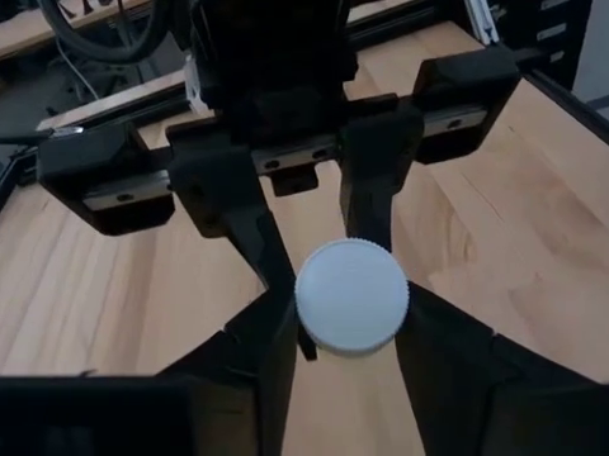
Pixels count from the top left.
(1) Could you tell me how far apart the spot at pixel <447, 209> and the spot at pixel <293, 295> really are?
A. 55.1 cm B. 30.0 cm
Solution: B
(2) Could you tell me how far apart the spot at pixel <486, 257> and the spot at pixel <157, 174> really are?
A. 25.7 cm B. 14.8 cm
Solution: A
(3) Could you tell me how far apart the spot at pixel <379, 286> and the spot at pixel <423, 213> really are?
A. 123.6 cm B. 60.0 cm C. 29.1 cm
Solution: C
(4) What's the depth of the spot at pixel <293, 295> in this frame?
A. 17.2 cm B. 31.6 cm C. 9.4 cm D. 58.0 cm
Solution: C
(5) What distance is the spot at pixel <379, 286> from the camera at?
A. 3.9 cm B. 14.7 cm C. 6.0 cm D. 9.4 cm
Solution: D
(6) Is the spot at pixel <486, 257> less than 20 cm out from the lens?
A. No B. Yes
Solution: A
